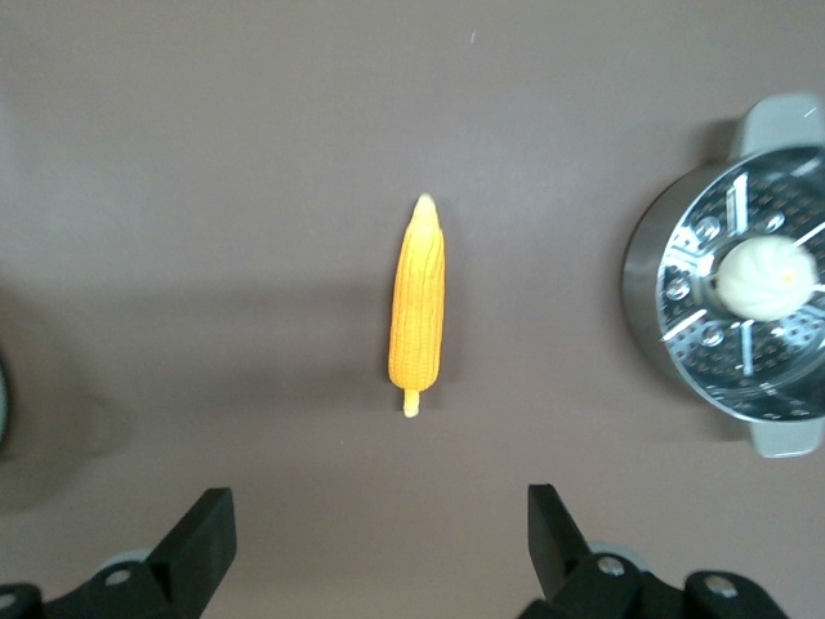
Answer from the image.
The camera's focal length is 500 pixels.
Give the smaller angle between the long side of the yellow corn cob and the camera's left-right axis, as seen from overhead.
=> ~86°.
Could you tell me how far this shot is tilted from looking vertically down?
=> ~9°.
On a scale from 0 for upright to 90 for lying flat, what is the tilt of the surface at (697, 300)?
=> ~89°.
